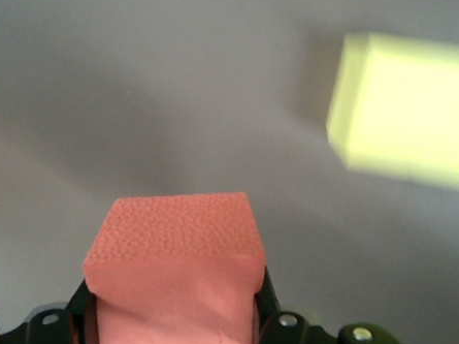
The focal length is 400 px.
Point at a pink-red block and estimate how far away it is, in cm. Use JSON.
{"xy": [174, 267], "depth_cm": 13.2}
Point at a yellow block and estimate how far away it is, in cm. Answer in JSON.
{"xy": [413, 100], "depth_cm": 20.7}
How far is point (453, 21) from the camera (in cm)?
24.3
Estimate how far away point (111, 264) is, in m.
0.132
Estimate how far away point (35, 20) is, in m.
0.276
